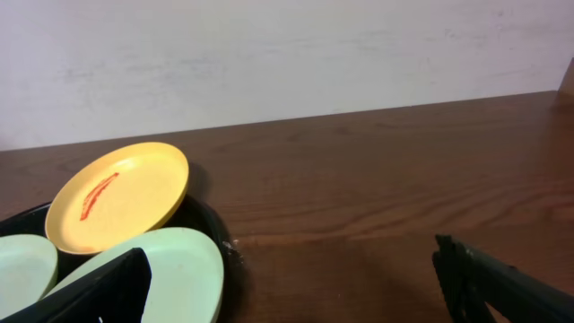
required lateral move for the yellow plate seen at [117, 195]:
left
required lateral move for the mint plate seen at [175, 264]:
left
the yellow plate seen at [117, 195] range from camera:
396 millimetres
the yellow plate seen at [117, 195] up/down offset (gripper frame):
down: 137 millimetres
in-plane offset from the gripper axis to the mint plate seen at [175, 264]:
left: 111 millimetres, down: 146 millimetres
